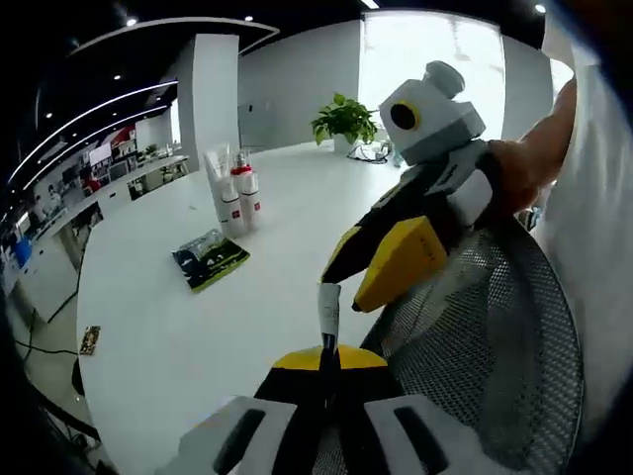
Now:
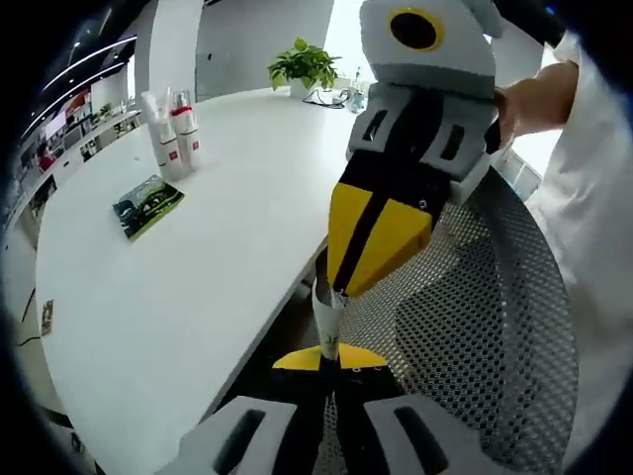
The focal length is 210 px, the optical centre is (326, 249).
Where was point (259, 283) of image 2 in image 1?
hidden
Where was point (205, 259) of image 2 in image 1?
[276, 318]
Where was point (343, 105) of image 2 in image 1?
[386, 159]
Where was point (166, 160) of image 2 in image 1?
[228, 218]
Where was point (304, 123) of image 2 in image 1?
[350, 180]
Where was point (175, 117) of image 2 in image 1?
[236, 176]
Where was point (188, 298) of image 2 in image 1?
[260, 352]
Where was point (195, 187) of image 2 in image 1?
[259, 247]
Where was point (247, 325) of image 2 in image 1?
hidden
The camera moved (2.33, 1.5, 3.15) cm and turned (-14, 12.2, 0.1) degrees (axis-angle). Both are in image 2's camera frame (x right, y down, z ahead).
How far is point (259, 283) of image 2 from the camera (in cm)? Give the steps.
In image 1: hidden, so can't triangulate
Estimated depth ≈ 20.4 cm
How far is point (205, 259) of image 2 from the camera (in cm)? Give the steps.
In image 1: (276, 318)
Lens distortion: too large to triangulate
Estimated depth ≈ 20.9 cm
